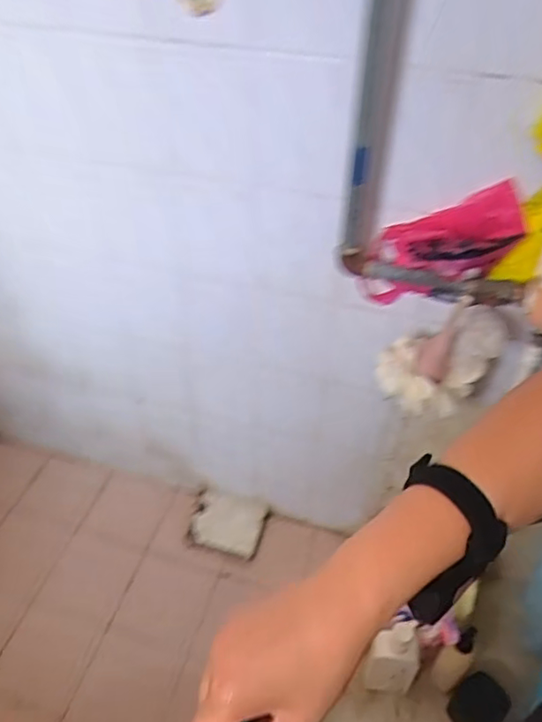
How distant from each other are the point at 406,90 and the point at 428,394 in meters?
0.440

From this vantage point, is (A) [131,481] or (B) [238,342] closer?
(B) [238,342]

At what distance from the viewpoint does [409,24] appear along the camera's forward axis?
706mm

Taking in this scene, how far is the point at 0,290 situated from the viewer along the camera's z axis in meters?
1.514

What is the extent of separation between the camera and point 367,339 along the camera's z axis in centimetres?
114.4

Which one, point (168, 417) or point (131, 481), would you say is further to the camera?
point (131, 481)

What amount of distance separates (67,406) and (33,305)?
327mm

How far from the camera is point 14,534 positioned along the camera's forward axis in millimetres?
1650

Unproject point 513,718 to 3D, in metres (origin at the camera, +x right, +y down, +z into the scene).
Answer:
(0.521, 0.770, 1.222)

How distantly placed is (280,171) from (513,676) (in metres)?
1.269

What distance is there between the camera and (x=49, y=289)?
1411mm

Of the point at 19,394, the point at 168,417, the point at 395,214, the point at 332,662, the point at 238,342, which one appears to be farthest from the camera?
the point at 19,394

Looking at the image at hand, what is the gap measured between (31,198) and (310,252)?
634mm

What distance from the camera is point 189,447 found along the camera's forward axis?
1.611m

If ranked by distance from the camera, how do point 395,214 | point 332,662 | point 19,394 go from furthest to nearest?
point 19,394, point 395,214, point 332,662

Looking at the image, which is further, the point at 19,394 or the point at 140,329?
the point at 19,394

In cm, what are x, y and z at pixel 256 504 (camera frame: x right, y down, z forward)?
(-4.3, 41.9, 166.0)

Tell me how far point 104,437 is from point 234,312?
0.718 metres

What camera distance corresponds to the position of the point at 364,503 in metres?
1.493

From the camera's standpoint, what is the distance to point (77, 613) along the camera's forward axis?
1.421m

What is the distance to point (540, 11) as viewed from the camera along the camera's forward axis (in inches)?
32.66

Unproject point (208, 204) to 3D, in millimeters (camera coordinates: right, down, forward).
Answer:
(-112, -283, 1025)

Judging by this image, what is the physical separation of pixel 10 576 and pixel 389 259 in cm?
135.2
